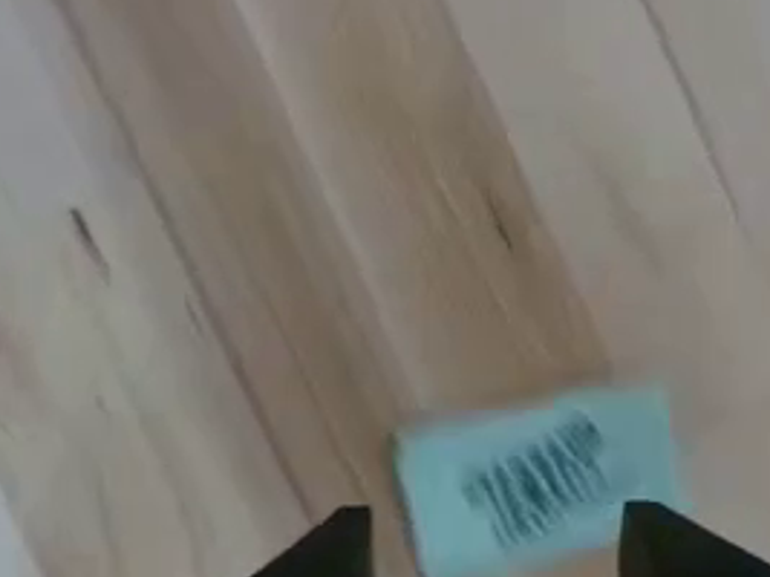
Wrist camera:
**the pale green packet, width**
The pale green packet: about 3.4 centimetres.

**Along its longest axis, how long is the pale green packet?**
About 6.4 centimetres, I think.

**What is the depth value of the pale green packet?**
About 21.0 centimetres.

